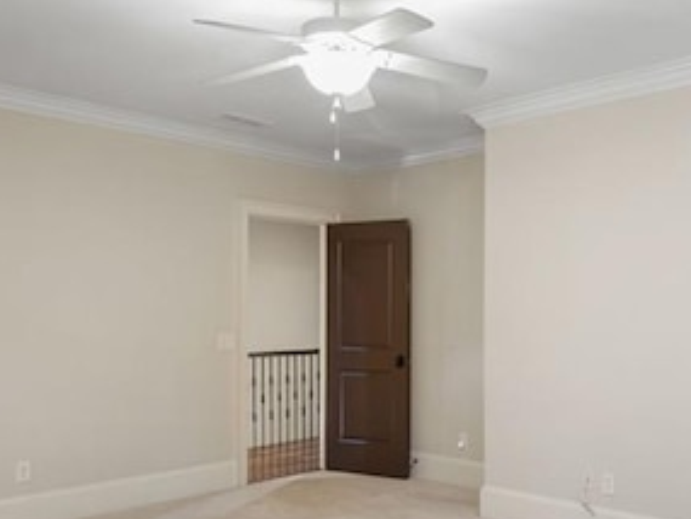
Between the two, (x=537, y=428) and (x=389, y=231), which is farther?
(x=389, y=231)

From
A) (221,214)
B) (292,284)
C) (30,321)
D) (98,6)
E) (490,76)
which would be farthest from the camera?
(292,284)

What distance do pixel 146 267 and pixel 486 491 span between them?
284 centimetres

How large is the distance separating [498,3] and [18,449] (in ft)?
12.9

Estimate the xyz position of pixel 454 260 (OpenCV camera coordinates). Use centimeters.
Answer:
(89, 2, 615)

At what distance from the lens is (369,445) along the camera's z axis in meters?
6.45

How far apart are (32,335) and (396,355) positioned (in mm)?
2681

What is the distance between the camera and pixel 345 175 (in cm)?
700

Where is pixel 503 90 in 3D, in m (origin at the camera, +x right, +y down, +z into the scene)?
(0.97, -1.02, 4.68)

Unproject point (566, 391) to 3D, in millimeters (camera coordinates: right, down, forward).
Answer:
(1362, 814, 4555)

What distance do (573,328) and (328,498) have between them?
7.44 feet

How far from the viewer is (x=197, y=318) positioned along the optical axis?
5.97 metres

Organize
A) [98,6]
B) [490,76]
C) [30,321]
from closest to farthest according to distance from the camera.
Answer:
[98,6] < [490,76] < [30,321]

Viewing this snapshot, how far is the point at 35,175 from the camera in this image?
5.30m

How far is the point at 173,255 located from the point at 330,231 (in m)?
1.49

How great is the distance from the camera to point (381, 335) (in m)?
6.49

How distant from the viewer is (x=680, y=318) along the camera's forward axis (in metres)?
4.00

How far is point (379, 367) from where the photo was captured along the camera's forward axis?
6469mm

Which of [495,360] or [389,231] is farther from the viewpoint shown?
[389,231]

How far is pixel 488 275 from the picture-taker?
16.7ft

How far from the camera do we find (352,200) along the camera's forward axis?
23.0 ft

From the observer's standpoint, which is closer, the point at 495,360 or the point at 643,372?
the point at 643,372

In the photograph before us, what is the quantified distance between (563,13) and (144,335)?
3670 mm
